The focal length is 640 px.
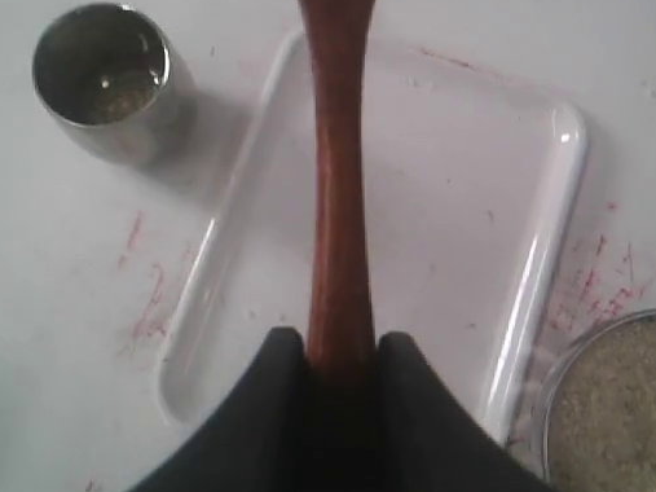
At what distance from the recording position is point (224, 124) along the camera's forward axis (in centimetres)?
39.8

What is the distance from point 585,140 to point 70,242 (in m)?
0.320

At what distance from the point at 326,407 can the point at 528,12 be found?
0.381m

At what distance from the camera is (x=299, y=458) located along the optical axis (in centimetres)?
10.5

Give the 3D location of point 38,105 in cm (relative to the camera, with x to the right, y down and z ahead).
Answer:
(-18.0, -8.7, 40.2)

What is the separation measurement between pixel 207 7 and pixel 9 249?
0.194m

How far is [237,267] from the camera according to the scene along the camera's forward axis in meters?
0.379

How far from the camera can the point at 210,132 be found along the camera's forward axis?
397 millimetres

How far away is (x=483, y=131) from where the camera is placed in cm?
39.8

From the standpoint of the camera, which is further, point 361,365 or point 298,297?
point 298,297

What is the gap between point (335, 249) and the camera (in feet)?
0.366

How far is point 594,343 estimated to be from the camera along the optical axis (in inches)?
12.34

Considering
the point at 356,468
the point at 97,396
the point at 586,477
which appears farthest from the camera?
the point at 97,396

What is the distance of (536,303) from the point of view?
0.374 meters

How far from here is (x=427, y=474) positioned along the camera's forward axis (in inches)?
2.93

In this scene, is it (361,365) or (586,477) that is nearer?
(361,365)

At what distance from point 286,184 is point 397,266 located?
8.4cm

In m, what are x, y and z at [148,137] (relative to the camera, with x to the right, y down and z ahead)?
(-0.099, -0.059, 0.352)

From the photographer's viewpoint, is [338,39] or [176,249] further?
[176,249]

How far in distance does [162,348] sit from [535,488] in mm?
321

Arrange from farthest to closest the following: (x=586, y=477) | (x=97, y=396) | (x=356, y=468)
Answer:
(x=97, y=396) → (x=586, y=477) → (x=356, y=468)

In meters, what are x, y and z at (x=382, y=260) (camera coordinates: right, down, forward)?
(0.033, 0.009, 0.381)

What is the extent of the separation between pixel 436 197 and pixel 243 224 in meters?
0.119
